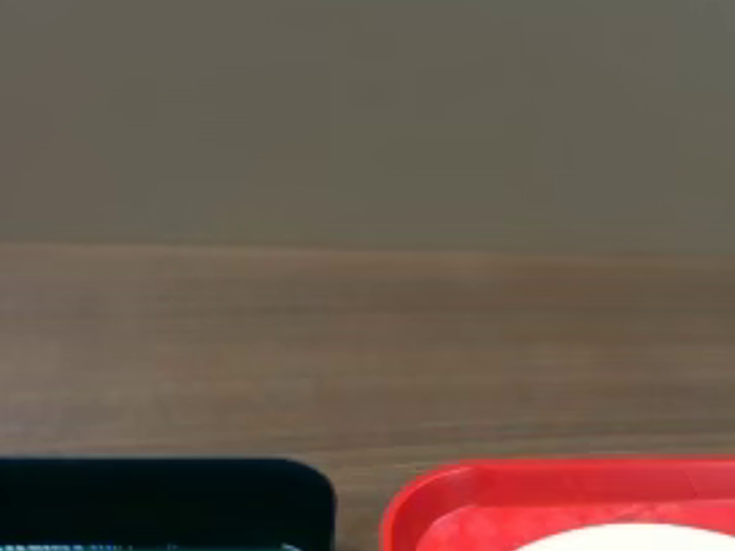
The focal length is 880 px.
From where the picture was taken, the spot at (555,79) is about 0.573 m away.
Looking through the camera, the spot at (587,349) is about 0.505 m away.
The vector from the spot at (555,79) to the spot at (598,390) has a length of 0.219 m.
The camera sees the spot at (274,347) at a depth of 0.503 m.
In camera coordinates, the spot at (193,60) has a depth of 0.561 m.
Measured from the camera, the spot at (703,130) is 0.592 m away.
